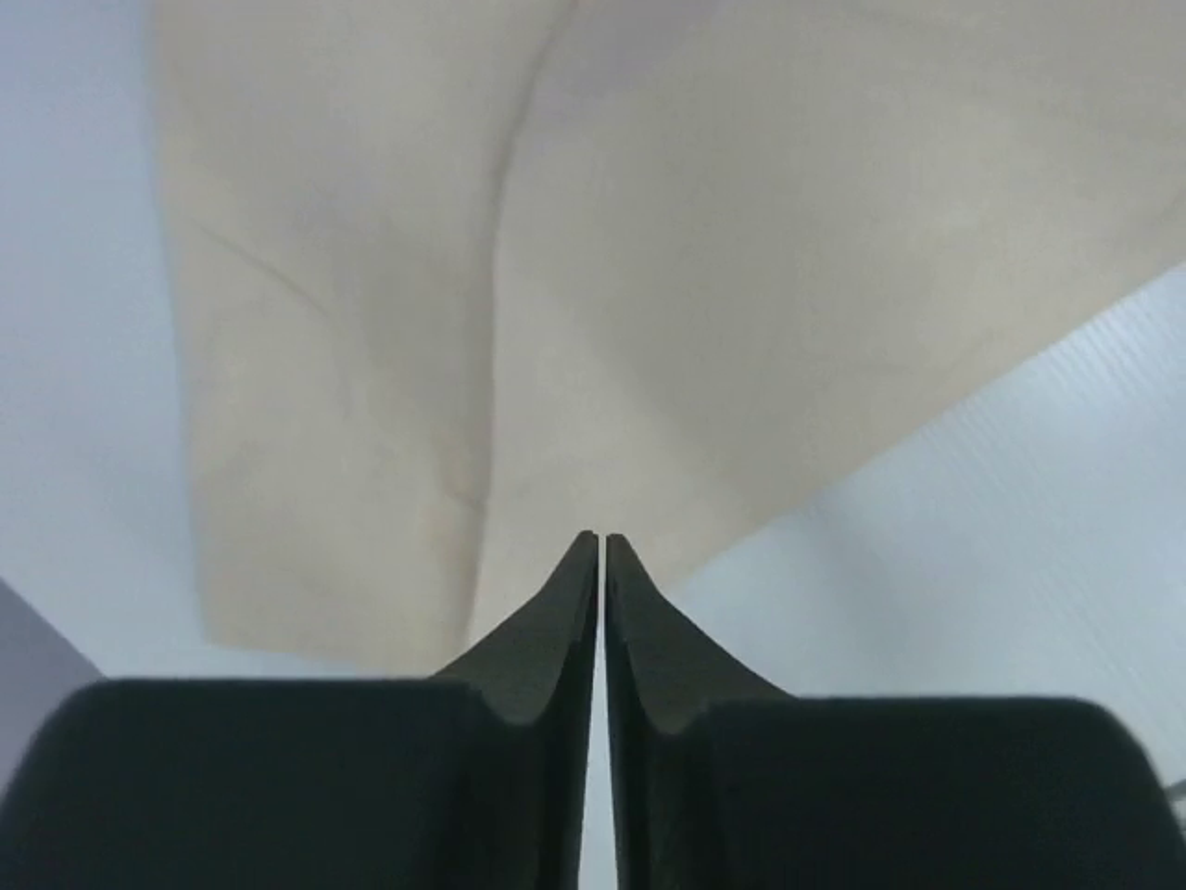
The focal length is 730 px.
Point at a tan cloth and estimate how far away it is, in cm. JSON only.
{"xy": [825, 217], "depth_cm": 28.6}
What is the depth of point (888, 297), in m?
0.29
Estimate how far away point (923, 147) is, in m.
0.27
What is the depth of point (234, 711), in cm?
3.3
